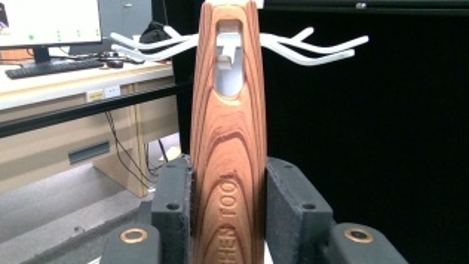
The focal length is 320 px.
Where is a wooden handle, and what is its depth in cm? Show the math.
Pixel: (229, 147)
Opposite edges: (196, 172), (263, 172)
Span in the image = 263 - 196 = 67 px
Physical span ~ 2.0 cm
Depth = focal length * physical span / span in the image = 320 * 2.0 / 67 = 9.6 cm
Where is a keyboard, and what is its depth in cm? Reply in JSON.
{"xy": [52, 67], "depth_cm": 146.9}
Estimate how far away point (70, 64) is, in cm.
153.5
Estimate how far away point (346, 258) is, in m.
0.062
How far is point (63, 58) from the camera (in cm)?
163.8
